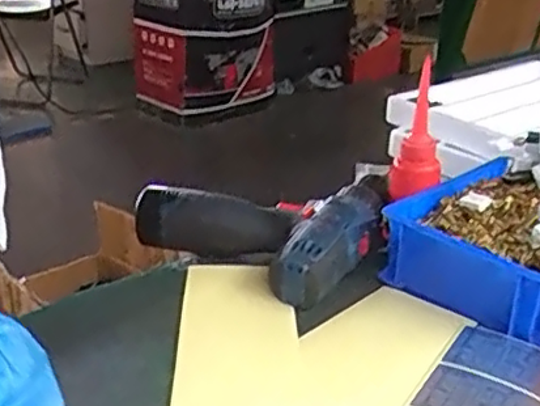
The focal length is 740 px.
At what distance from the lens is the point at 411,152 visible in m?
0.640

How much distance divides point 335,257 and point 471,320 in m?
0.114

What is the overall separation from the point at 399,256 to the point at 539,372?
0.465 feet

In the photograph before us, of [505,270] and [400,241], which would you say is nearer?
[505,270]

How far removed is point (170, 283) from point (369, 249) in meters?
0.171

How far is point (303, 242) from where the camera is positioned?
0.584 m

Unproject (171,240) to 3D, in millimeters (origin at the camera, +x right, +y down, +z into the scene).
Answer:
(-84, 32, 632)

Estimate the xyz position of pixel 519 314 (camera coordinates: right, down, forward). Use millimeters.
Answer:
(181, 81, 534)

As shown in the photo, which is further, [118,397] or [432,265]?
[432,265]

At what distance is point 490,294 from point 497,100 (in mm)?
726

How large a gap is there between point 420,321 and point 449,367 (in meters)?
0.075

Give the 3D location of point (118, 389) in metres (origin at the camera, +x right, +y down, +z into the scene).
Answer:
(-0.099, 0.122, 0.482)

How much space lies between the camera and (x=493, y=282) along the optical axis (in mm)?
538

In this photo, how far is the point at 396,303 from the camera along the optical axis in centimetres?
60.1

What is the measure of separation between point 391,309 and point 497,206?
126 millimetres

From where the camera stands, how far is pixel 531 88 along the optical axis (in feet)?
3.674

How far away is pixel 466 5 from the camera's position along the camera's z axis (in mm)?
1981

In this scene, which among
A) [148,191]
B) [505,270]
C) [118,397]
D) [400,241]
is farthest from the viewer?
[148,191]

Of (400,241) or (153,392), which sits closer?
(153,392)

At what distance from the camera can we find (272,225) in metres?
0.618

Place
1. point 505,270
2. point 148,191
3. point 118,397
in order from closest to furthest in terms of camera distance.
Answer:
point 118,397, point 505,270, point 148,191

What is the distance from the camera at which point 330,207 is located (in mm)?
632

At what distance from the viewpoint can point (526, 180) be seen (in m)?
0.637
